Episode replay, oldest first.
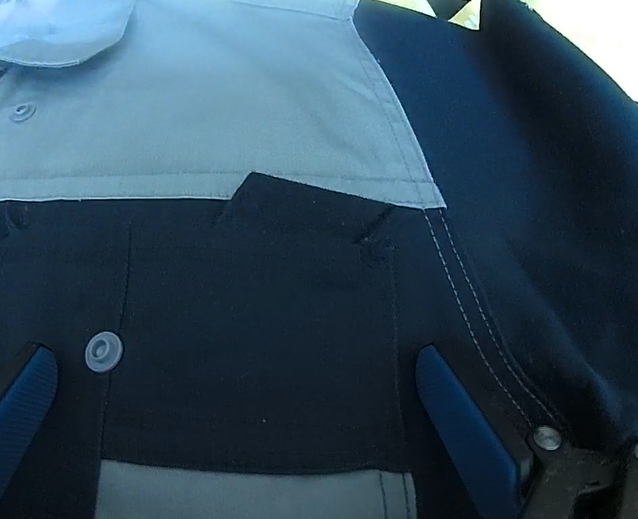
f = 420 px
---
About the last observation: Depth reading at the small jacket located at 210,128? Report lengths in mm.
Approximately 151 mm
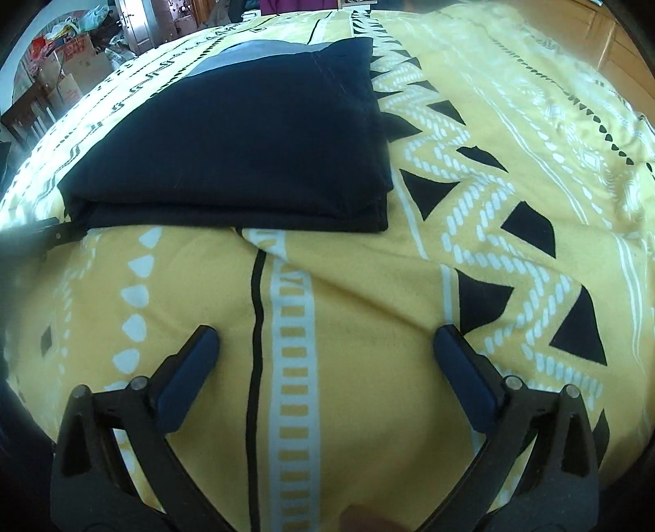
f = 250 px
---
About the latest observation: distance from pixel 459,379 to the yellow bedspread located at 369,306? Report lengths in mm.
Approximately 51 mm
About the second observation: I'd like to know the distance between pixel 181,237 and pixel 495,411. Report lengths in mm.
Approximately 162 mm
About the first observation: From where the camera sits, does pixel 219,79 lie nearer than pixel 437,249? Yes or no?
No
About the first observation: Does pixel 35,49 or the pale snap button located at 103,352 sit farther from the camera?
Pixel 35,49
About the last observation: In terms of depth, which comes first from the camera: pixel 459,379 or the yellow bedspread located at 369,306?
Pixel 459,379
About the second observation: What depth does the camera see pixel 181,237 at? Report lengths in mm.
Approximately 125 mm
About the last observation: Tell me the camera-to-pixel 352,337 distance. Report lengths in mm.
Approximately 106 mm
